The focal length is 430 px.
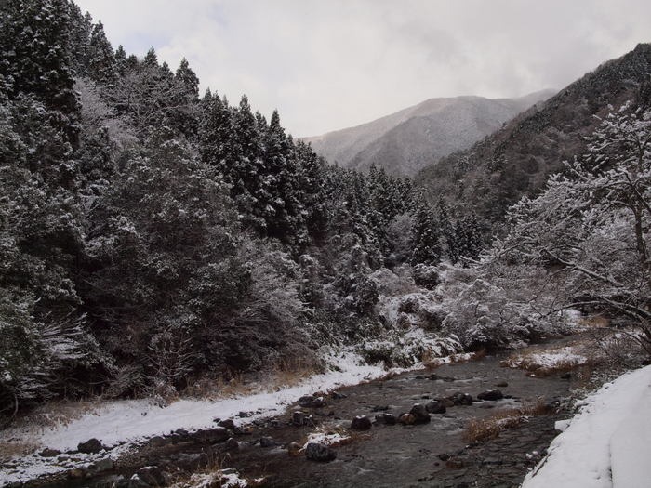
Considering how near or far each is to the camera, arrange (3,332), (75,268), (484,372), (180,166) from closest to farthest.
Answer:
(3,332)
(75,268)
(180,166)
(484,372)

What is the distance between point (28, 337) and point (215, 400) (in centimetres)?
862

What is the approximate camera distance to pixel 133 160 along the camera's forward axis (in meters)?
19.3

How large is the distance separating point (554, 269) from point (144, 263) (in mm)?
14401

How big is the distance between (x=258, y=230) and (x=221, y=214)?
10.5m

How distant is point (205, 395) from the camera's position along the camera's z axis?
17609 mm

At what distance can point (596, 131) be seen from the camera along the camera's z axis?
1117 centimetres

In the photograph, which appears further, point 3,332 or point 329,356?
point 329,356

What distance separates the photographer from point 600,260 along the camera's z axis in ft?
36.5

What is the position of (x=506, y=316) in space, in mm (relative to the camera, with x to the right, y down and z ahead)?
(13380, 5366, 31797)

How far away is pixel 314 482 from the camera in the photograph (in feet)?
33.9

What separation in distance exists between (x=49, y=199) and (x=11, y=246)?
4.39 metres

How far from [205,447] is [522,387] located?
46.3ft

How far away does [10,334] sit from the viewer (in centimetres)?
1000

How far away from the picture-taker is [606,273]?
11.3 meters

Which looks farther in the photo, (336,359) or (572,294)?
(336,359)

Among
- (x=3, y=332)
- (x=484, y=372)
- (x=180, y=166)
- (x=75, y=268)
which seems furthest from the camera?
(x=484, y=372)

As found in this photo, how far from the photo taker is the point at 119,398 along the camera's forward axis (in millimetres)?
16578

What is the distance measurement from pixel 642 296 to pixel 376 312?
26.4 m

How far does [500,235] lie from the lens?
231 feet

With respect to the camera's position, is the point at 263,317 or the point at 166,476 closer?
the point at 166,476

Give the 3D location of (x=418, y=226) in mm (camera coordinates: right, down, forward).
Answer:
(12244, -2315, 56312)

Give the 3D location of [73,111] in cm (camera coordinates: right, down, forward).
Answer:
(-1298, -686, 2217)
